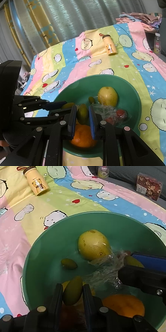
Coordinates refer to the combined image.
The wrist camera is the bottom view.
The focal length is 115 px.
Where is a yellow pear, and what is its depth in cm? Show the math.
Location: (93, 245)
Edges: (79, 250), (107, 239)
Span in the image = √((107 - 79)² + (250 - 239)²) = 30 px
Real span ≈ 5.1 cm
Depth = focal length × real span / span in the image = 115 × 5.1 / 30 = 19.6 cm
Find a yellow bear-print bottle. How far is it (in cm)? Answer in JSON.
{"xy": [36, 183], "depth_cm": 36.8}
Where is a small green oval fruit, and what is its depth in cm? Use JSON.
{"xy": [73, 293], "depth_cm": 11.0}
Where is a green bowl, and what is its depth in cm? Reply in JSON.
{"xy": [40, 258], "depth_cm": 16.6}
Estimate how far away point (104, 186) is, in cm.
43.2
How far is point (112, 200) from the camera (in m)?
0.35
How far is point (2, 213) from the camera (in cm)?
40.4
